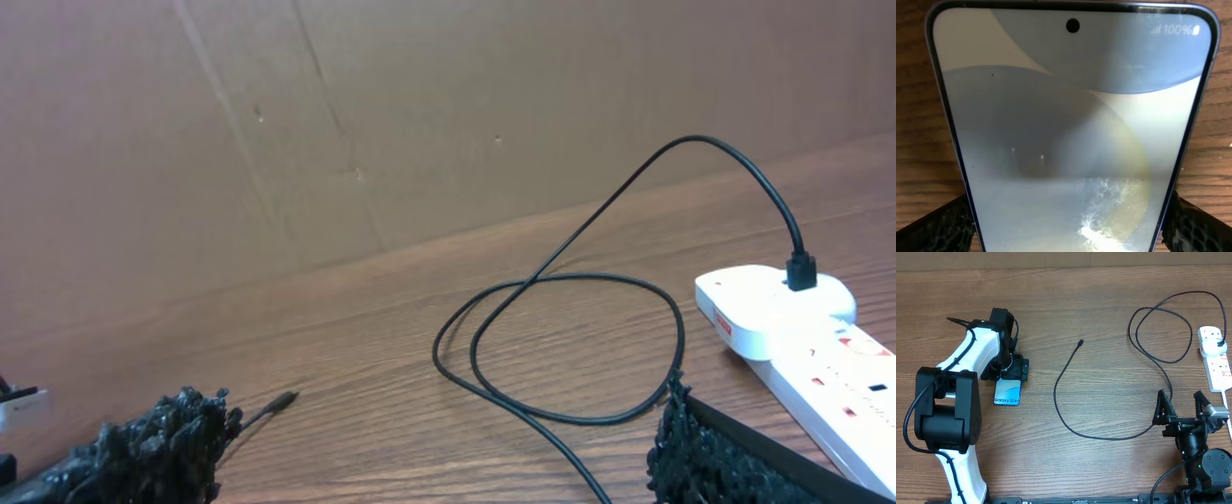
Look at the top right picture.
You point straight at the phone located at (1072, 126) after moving 0 centimetres to the right and 4 centimetres up.
